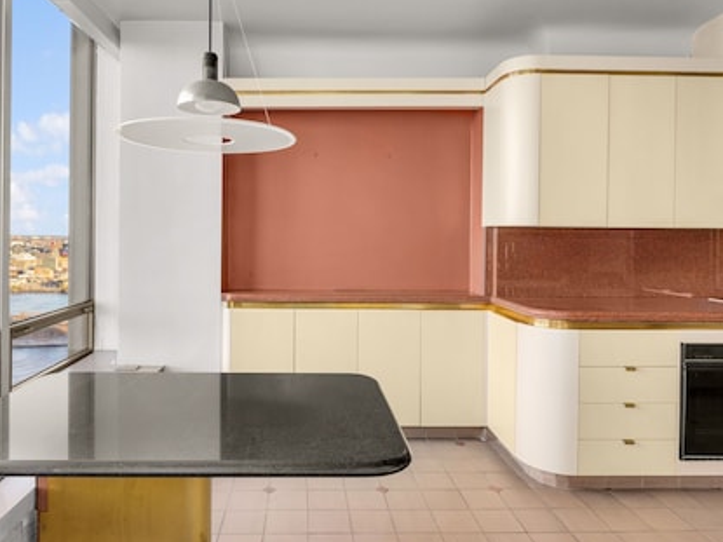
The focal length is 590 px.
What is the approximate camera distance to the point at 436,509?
2.96 metres

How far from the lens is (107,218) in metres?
4.09

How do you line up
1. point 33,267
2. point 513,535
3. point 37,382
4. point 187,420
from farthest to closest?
point 33,267, point 513,535, point 37,382, point 187,420

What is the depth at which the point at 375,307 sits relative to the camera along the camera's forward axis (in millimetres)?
3742

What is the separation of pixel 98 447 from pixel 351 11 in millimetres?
3005

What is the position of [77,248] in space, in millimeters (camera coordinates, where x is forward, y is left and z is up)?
(3949, 1966, 158)

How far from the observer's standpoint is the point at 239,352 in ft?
12.1

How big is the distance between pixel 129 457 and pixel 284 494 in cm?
192

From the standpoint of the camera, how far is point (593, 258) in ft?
13.0

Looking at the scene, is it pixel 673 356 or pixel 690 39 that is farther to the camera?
pixel 690 39

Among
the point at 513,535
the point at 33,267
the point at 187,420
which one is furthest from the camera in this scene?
the point at 33,267

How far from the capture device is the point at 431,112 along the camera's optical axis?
4.07 m

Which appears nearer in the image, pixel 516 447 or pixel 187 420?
pixel 187 420

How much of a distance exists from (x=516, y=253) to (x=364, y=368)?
124 centimetres

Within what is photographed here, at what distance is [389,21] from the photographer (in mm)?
3694

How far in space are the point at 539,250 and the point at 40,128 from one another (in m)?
3.21

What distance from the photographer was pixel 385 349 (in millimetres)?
3756

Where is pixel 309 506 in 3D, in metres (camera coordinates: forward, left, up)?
(2.96, 0.26, -1.15)

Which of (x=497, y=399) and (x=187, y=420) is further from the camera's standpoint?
(x=497, y=399)

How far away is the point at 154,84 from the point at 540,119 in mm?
2399

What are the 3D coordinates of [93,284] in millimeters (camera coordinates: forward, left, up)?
(4078, 1909, -97)

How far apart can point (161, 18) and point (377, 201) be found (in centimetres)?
186

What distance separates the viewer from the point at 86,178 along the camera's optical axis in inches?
156
